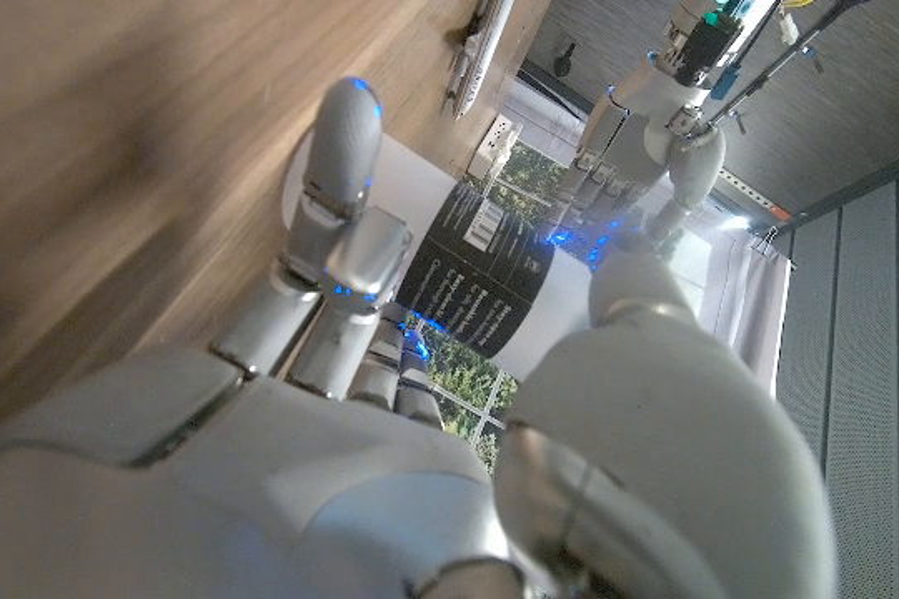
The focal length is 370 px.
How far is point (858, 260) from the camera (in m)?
1.535
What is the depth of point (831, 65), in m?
1.440
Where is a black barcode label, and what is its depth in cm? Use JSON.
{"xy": [488, 215], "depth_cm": 16.1}
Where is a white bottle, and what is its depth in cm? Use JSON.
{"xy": [493, 283], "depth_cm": 15.4}
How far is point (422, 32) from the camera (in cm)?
21.4
